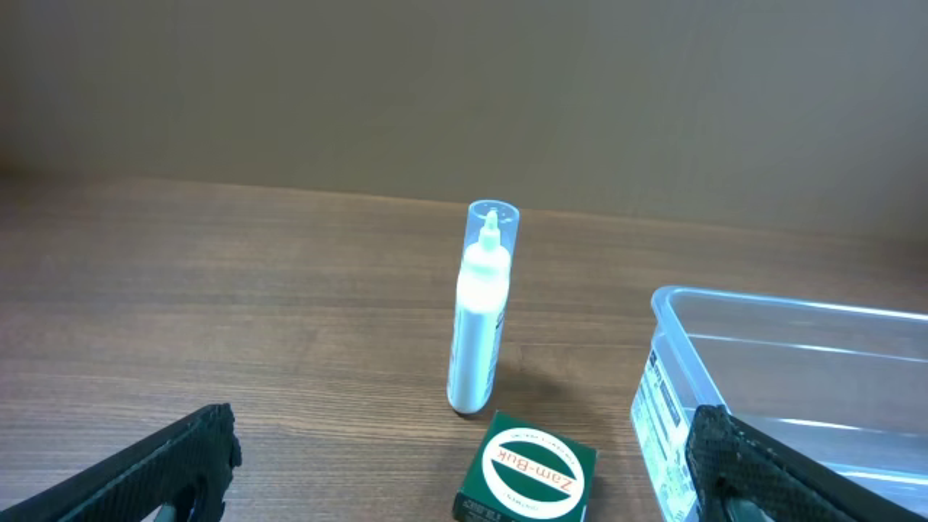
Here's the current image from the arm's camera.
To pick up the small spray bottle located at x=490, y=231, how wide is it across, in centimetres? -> 2.9 cm.
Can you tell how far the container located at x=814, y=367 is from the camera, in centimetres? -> 31.1 cm.
